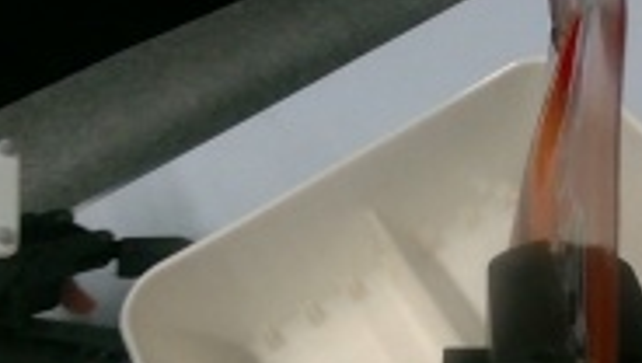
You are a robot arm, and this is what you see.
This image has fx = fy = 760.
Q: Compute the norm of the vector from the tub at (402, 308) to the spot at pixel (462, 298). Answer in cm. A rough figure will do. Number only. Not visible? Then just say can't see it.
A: 3
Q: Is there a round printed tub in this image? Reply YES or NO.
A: NO
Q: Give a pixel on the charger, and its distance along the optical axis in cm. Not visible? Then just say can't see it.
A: can't see it
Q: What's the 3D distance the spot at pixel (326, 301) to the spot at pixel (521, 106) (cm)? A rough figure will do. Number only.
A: 14
